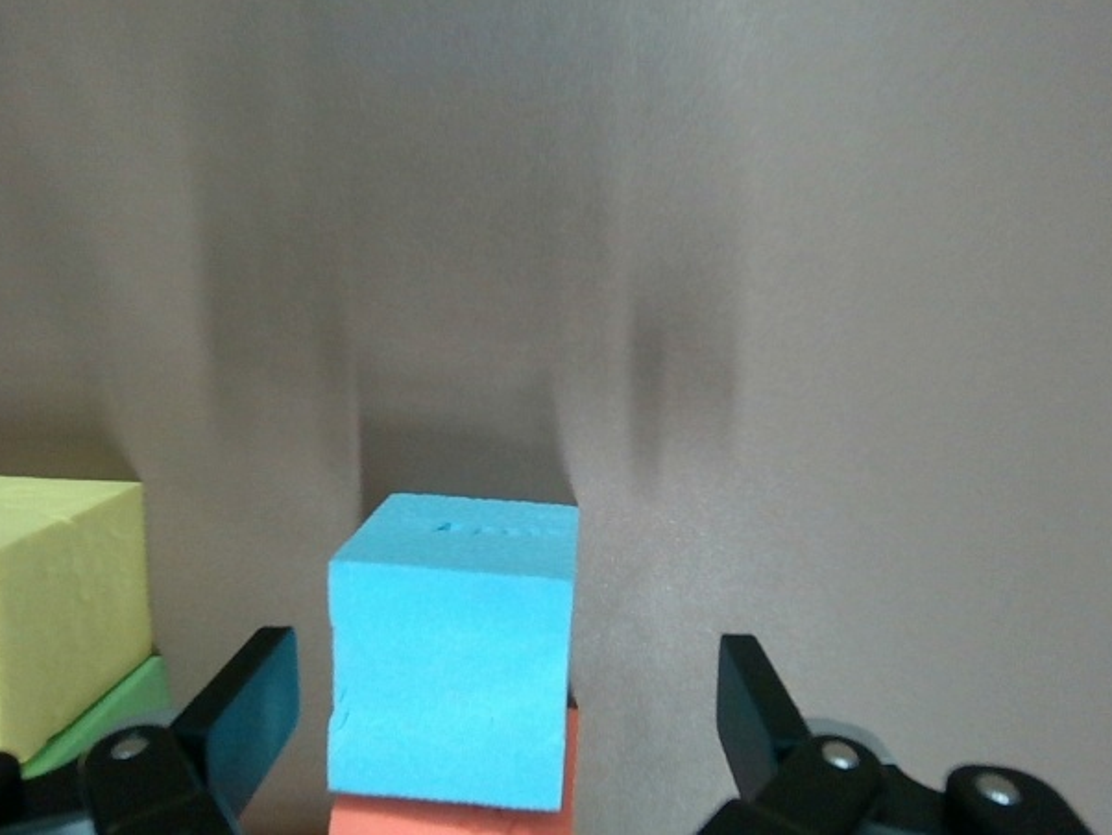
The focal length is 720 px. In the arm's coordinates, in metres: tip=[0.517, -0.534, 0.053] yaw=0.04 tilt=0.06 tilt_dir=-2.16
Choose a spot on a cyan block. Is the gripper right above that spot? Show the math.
Cyan block: pixel (451, 586)
Where the gripper would land: (509, 670)
Error right in the image ≈ -0.011 m
Error up in the image ≈ 0.022 m
Image right, in the arm's axes = (cos(yaw), sin(yaw)) = (cos(0.04), sin(0.04)) = (0.999, 0.040)
Image up, in the arm's axes = (-sin(yaw), cos(yaw)) = (-0.040, 0.999)
Move = error right × image right + error up × image up = -0.011 × (0.999, 0.040) + 0.022 × (-0.040, 0.999) = (-0.012, 0.022) m
New position = tip + move = (0.517, -0.534) + (-0.012, 0.022) = (0.505, -0.512) m
Length of the move = √((-0.012)² + 0.022²) = 0.025 m
Lined up (within 0.02 m)? 0.025 ≥ 0.02, so no
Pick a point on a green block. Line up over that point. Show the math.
Green block: pixel (139, 695)
Where the gripper would land: (509, 670)
Error right in the image ≈ -0.123 m
Error up in the image ≈ -0.037 m
Image right, in the arm's axes = (cos(yaw), sin(yaw)) = (cos(0.04), sin(0.04)) = (0.999, 0.040)
Image up, in the arm's axes = (-sin(yaw), cos(yaw)) = (-0.040, 0.999)
Move = error right × image right + error up × image up = -0.123 × (0.999, 0.040) + (-0.037) × (-0.040, 0.999) = (-0.121, -0.042) m
New position = tip + move = (0.517, -0.534) + (-0.121, -0.042) = (0.396, -0.576) m
Length of the move = √((-0.121)² + (-0.042)²) = 0.128 m
Lined up already (within 0.02 m)? 0.128 ≥ 0.02, so no
